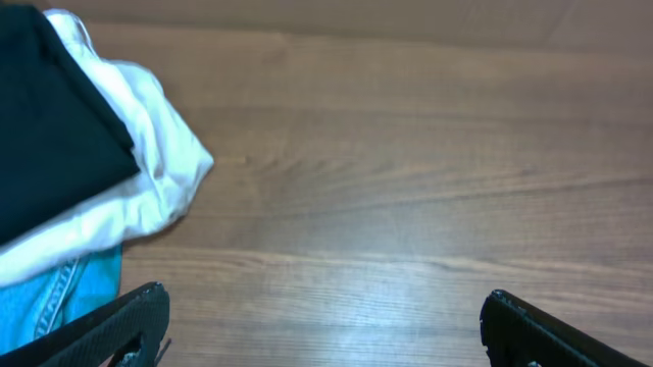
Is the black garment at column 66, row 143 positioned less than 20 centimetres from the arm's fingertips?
no

